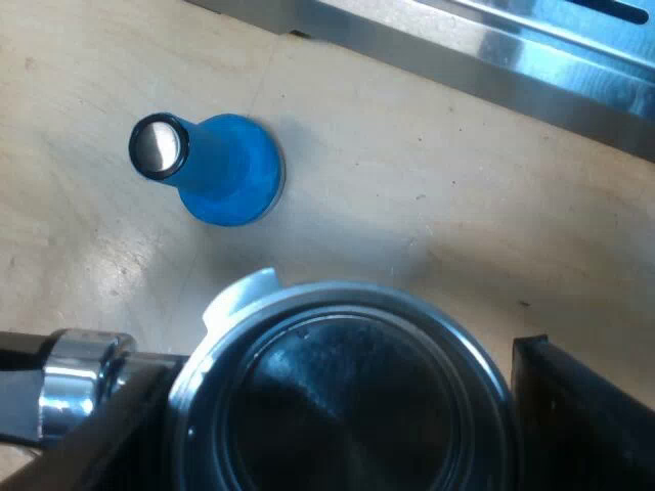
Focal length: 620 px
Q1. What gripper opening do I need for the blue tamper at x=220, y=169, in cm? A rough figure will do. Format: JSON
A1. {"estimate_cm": 5}

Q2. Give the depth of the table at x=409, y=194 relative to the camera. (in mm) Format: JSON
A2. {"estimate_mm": 273}

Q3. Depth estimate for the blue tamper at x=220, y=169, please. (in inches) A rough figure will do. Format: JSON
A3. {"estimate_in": 10}

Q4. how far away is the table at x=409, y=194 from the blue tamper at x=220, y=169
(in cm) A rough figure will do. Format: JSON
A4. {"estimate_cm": 8}

